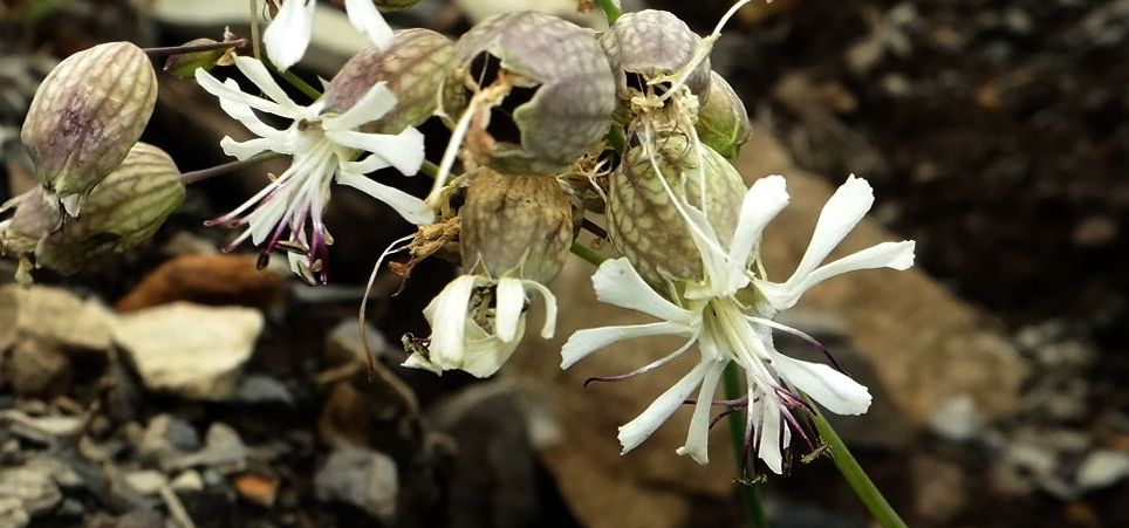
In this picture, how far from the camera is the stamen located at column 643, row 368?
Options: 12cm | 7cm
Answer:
12cm
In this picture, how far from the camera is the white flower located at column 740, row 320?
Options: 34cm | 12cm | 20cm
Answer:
12cm
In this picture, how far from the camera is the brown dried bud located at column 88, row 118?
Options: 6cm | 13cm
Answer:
13cm
